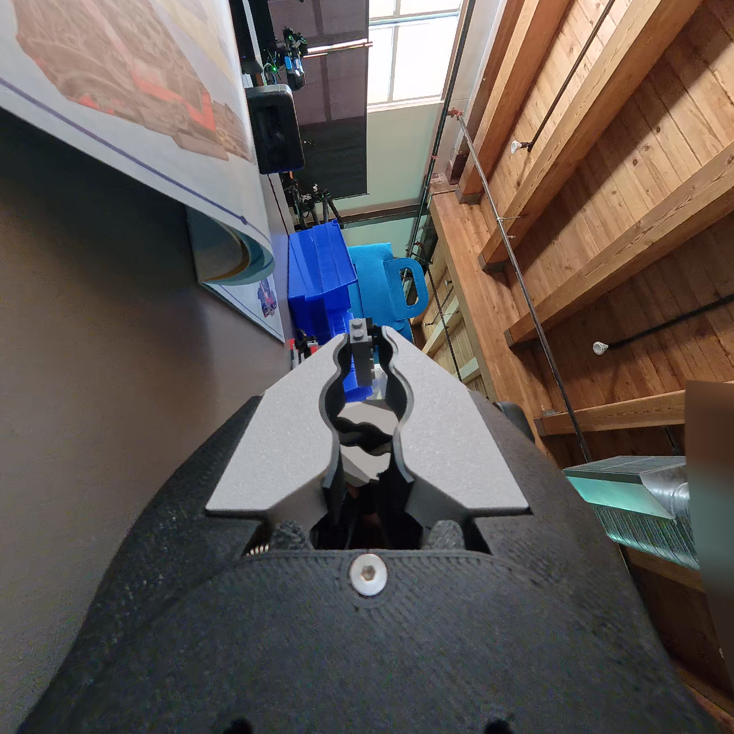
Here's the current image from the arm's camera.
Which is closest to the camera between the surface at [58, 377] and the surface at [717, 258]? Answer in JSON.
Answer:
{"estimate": "surface at [58, 377]"}
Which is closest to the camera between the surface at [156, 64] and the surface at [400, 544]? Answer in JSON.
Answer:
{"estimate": "surface at [156, 64]"}
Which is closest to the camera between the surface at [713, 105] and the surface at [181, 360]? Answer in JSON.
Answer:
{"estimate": "surface at [181, 360]"}
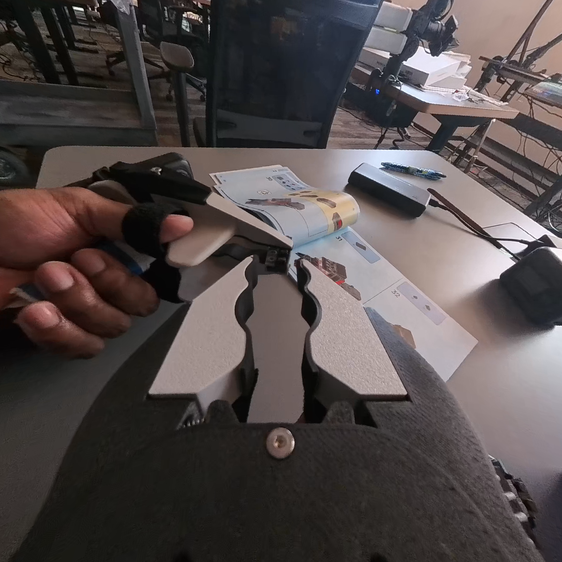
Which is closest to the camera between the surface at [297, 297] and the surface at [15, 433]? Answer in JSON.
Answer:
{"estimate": "surface at [15, 433]"}
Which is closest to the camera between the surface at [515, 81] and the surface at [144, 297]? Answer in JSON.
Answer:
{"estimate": "surface at [144, 297]"}
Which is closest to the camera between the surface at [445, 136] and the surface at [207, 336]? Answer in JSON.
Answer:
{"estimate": "surface at [207, 336]"}
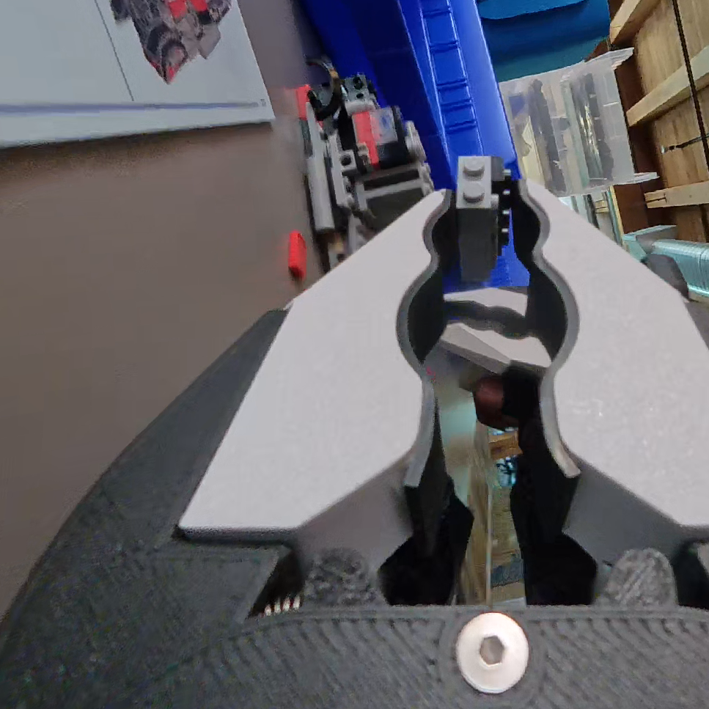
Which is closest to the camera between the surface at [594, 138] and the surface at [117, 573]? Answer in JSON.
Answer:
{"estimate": "surface at [117, 573]"}
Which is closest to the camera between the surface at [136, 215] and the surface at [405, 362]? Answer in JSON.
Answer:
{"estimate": "surface at [405, 362]"}
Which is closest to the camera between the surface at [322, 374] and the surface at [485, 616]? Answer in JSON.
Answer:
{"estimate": "surface at [485, 616]"}
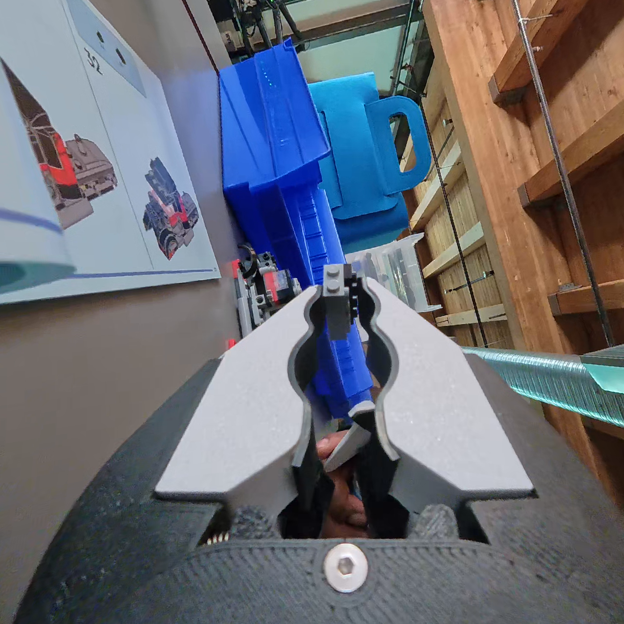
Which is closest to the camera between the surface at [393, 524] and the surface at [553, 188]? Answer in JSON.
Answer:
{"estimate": "surface at [393, 524]"}
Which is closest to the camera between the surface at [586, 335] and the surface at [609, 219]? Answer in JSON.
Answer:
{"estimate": "surface at [609, 219]"}
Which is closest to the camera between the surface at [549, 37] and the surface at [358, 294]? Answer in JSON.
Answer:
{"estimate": "surface at [358, 294]"}
